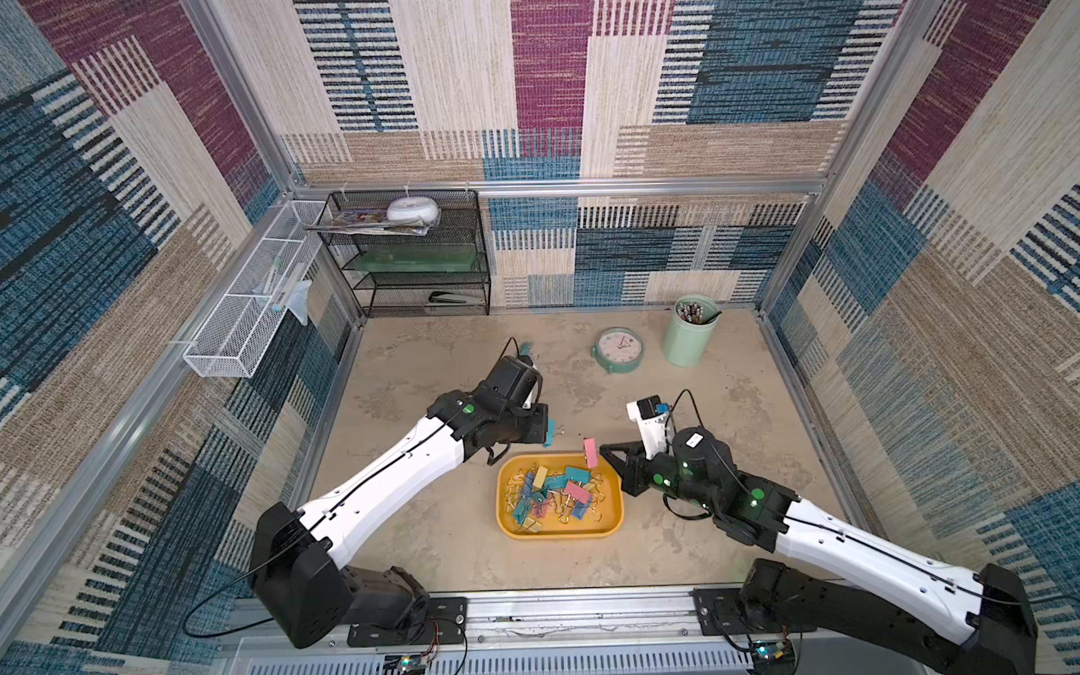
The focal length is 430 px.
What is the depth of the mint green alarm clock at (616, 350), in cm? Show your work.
Edges: (590, 350), (643, 350)
Actual size: about 13.6 cm
Size in the image = 643 - 590 = 53 px
Depth = focal length * actual size / size in the image = 430 * 13.6 / 53 = 110.3 cm
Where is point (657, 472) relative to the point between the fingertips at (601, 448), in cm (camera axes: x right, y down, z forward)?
7.1, 1.3, -10.0
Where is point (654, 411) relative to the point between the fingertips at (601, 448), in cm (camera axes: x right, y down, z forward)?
6.9, -7.7, -9.2
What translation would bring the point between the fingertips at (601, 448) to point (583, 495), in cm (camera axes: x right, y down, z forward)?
-1.9, 12.4, 12.1
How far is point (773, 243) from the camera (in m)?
1.11
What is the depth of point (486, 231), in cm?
106.7
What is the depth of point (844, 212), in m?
0.94
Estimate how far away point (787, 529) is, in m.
0.52
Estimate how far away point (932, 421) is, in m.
0.73
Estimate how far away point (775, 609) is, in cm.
63.4
